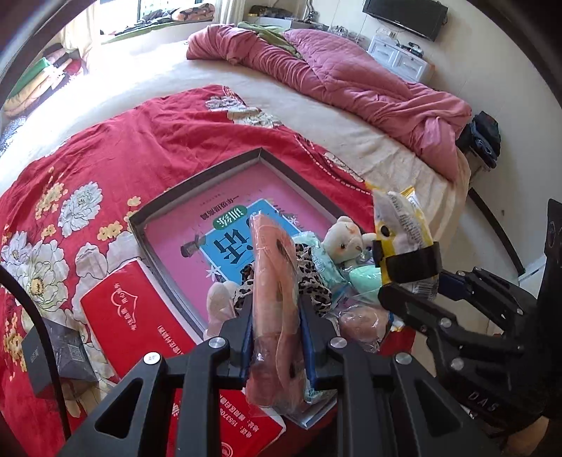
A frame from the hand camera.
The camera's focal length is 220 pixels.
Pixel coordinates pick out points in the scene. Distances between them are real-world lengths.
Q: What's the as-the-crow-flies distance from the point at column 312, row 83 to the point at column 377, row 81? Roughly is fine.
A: 234mm.
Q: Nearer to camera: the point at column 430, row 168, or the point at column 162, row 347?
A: The point at column 162, row 347.
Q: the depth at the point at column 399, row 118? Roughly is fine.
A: 474mm.
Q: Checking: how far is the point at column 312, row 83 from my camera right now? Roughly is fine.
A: 519mm.
